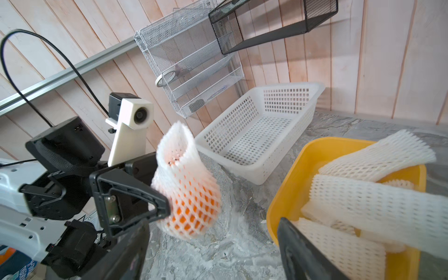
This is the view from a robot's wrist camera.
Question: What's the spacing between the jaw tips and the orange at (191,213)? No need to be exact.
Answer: The separation between the fingertips and the orange at (191,213) measures 58 mm.

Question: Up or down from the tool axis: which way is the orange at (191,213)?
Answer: In the gripper's own frame, the vertical direction toward the orange at (191,213) is down.

